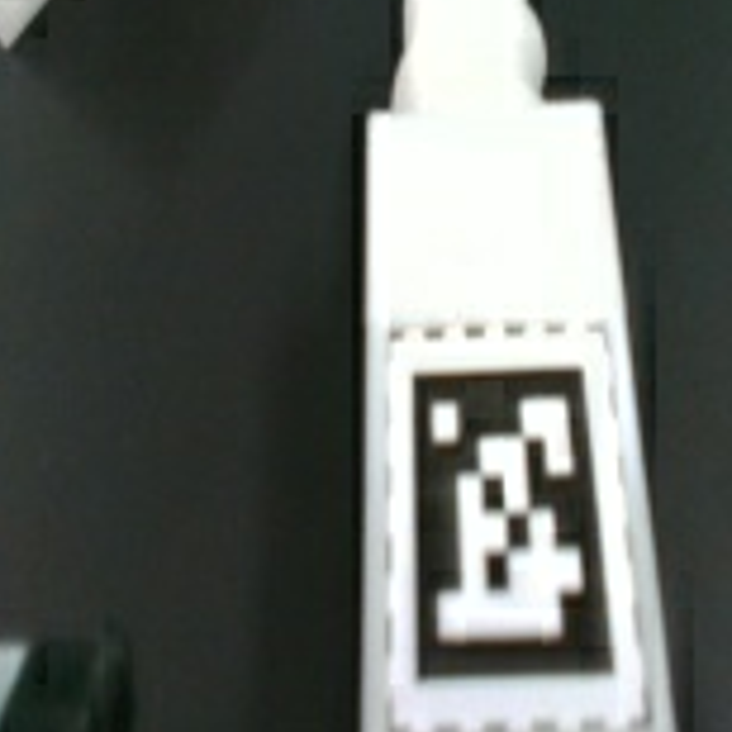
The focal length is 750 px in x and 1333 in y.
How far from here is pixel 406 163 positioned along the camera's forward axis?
0.09 meters

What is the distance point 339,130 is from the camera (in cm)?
13.6

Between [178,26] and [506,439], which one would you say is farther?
[178,26]

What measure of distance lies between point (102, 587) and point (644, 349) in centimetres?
8.6

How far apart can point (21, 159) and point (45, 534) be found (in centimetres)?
4.3

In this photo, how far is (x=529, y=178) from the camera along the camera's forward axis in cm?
8.8

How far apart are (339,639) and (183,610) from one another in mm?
23

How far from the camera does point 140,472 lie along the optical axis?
0.12m

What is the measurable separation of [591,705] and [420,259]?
32 mm

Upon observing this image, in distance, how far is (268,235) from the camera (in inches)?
5.11

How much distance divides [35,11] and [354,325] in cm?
7.5

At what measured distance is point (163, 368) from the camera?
0.12 metres

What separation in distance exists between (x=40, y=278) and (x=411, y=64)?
69 millimetres

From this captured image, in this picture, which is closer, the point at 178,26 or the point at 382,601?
the point at 382,601

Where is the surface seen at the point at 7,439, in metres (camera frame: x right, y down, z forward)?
(-0.056, 0.006, 0.121)

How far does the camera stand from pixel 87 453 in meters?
0.12

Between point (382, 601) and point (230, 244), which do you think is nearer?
point (382, 601)

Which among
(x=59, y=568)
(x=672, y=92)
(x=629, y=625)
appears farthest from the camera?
(x=672, y=92)

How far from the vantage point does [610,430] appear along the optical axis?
0.08 meters

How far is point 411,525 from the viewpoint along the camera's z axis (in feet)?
0.25

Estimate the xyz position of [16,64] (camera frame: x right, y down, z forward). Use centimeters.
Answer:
(-6.6, -3.2, 14.3)

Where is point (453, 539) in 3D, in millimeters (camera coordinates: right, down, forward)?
(9, 10, 75)

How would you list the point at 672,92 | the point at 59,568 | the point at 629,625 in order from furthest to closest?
the point at 672,92
the point at 59,568
the point at 629,625
